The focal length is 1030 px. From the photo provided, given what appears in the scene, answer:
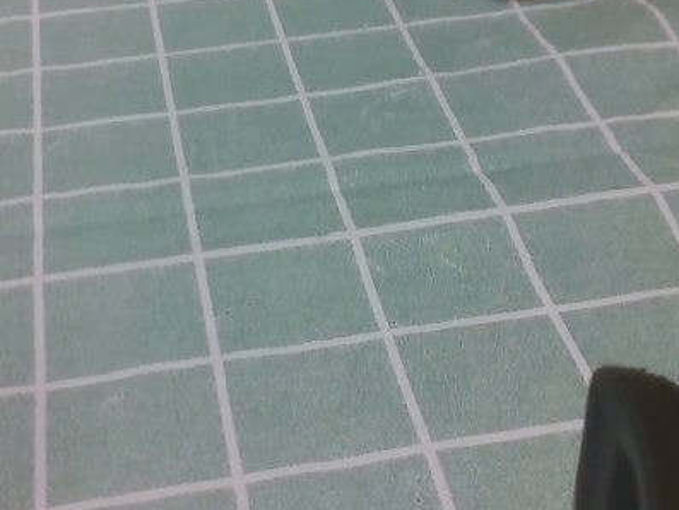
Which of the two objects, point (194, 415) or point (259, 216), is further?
point (259, 216)

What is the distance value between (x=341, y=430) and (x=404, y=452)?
0.017 metres

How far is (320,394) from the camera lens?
0.921 ft

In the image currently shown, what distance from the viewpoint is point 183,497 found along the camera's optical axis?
0.257 m

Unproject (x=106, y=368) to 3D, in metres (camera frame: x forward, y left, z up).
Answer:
(0.287, 0.065, -0.032)

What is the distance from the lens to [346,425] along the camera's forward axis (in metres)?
0.273

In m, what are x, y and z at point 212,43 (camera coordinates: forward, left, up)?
(0.414, 0.051, 0.085)

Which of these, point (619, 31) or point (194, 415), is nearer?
point (194, 415)

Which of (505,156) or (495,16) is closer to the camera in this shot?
(505,156)

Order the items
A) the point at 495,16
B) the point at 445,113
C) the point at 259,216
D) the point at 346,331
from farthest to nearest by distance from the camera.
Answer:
the point at 495,16 → the point at 445,113 → the point at 259,216 → the point at 346,331

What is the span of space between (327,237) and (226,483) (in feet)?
0.315

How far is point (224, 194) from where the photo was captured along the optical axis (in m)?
0.344

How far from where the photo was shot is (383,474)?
0.859ft

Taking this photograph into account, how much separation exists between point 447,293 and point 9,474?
0.436 feet

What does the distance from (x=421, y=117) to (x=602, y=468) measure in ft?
0.906

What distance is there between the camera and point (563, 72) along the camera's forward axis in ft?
1.293

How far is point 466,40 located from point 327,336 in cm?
16.7

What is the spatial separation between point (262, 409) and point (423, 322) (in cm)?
5.5

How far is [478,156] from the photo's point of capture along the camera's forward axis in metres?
0.357

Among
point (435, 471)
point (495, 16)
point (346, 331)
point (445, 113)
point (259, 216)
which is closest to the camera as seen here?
point (435, 471)

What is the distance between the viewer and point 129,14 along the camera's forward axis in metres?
0.432

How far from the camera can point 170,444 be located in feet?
0.880

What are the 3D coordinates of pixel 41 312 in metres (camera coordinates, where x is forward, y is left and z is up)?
(0.303, 0.088, -0.017)
